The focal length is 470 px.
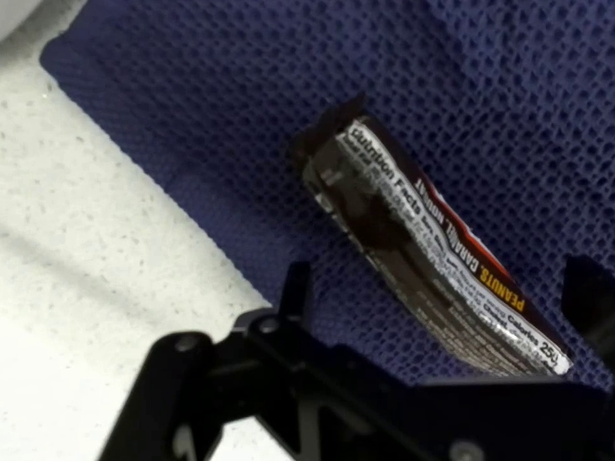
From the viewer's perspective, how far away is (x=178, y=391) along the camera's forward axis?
0.09 metres

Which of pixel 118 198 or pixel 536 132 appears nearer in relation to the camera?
pixel 536 132

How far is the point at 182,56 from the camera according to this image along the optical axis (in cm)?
16.0

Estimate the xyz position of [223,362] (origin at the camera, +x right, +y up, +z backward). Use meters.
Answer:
(-0.019, -0.030, -0.111)

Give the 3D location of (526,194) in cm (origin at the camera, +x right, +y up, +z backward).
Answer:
(7.6, 1.2, -15.6)

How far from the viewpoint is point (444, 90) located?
0.476 feet

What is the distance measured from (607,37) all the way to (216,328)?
0.597ft

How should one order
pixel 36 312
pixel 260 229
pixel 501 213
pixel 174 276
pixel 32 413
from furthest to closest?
pixel 32 413, pixel 36 312, pixel 174 276, pixel 260 229, pixel 501 213

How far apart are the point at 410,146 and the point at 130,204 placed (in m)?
0.11

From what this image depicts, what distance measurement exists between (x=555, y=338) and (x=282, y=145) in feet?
0.38

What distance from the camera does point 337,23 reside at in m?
0.14

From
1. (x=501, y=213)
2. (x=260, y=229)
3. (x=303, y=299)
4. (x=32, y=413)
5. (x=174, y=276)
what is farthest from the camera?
(x=32, y=413)

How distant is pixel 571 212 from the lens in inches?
6.09

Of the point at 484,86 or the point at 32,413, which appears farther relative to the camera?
the point at 32,413

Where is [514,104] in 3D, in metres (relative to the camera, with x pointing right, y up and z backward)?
(0.066, 0.040, -0.143)

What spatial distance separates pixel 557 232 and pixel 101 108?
167 mm

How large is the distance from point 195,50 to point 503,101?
10.2 centimetres

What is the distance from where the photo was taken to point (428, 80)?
0.477ft

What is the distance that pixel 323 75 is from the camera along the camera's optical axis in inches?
5.98

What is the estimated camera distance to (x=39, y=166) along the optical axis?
0.20 metres

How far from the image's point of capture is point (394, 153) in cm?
14.0

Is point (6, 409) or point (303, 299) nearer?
point (303, 299)

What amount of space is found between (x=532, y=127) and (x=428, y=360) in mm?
103
